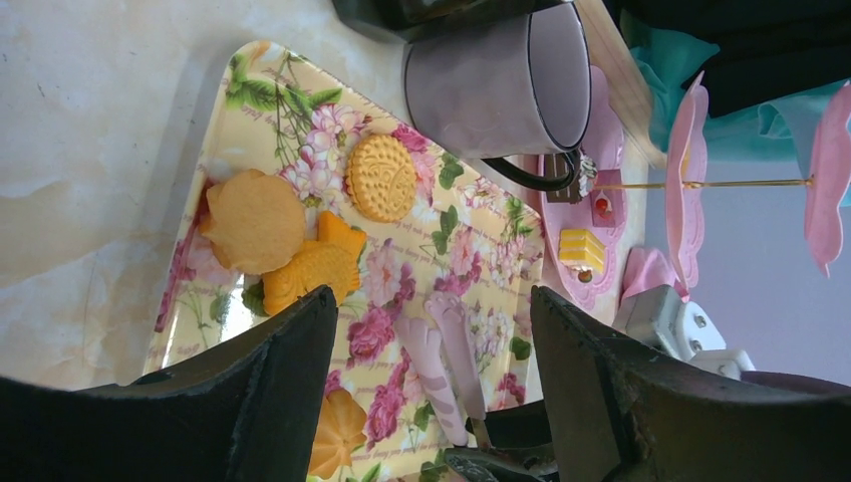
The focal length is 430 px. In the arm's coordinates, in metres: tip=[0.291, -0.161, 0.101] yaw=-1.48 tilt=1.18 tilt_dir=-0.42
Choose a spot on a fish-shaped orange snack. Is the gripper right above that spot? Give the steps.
Fish-shaped orange snack: at (323, 265)
Spot straight below the gripper: (290, 289)
Offset right in the picture: about 0.005 m
Offset up in the picture: about 0.011 m
Picture right, in the arm's axes = (cos(yaw), sin(yaw)) = (cos(-1.48), sin(-1.48)) = (0.091, -0.996)
Picture up, in the arm's axes = (-sin(yaw), cos(yaw)) = (0.996, 0.091)
Move = offset right * picture right + offset up * picture up = 0.005 * (0.091, -0.996) + 0.011 * (0.996, 0.091) = (0.011, -0.004) m
New position = tip + move = (0.291, -0.161) + (0.011, -0.004) = (0.302, -0.165) m
Distance to move = sqrt(0.011^2 + (-0.004)^2) = 0.012 m
Lined up (within 0.02 m)? 0.012 < 0.02, so yes
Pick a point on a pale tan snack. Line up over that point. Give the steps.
Pale tan snack: at (252, 226)
Spot straight below the gripper: (290, 289)
Offset right in the picture: about -0.029 m
Offset up in the picture: about 0.026 m
Picture right, in the arm's axes = (cos(yaw), sin(yaw)) = (cos(-1.48), sin(-1.48)) = (0.091, -0.996)
Picture up, in the arm's axes = (-sin(yaw), cos(yaw)) = (0.996, 0.091)
Move = offset right * picture right + offset up * picture up = -0.029 * (0.091, -0.996) + 0.026 * (0.996, 0.091) = (0.023, 0.031) m
New position = tip + move = (0.291, -0.161) + (0.023, 0.031) = (0.314, -0.130) m
Distance to move = sqrt(0.023^2 + 0.031^2) = 0.039 m
Already lined up (within 0.02 m)? 0.039 >= 0.02, so no
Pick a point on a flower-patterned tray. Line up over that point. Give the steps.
Flower-patterned tray: at (291, 121)
Spot straight below the gripper: (290, 289)
Offset right in the picture: about -0.004 m
Offset up in the picture: about 0.079 m
Picture right, in the arm's axes = (cos(yaw), sin(yaw)) = (cos(-1.48), sin(-1.48)) = (0.091, -0.996)
Picture up, in the arm's axes = (-sin(yaw), cos(yaw)) = (0.996, 0.091)
Move = offset right * picture right + offset up * picture up = -0.004 * (0.091, -0.996) + 0.079 * (0.996, 0.091) = (0.078, 0.011) m
New position = tip + move = (0.291, -0.161) + (0.078, 0.011) = (0.369, -0.150) m
Distance to move = sqrt(0.078^2 + 0.011^2) = 0.079 m
Already lined up (within 0.02 m)? 0.079 >= 0.02, so no
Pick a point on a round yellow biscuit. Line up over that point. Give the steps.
Round yellow biscuit: at (379, 171)
Spot straight below the gripper: (290, 289)
Offset right in the picture: about 0.044 m
Offset up in the picture: about 0.062 m
Picture right, in the arm's axes = (cos(yaw), sin(yaw)) = (cos(-1.48), sin(-1.48)) = (0.091, -0.996)
Picture up, in the arm's axes = (-sin(yaw), cos(yaw)) = (0.996, 0.091)
Move = offset right * picture right + offset up * picture up = 0.044 * (0.091, -0.996) + 0.062 * (0.996, 0.091) = (0.066, -0.038) m
New position = tip + move = (0.291, -0.161) + (0.066, -0.038) = (0.357, -0.199) m
Distance to move = sqrt(0.066^2 + (-0.038)^2) = 0.076 m
Already lined up (within 0.02 m)? 0.076 >= 0.02, so no
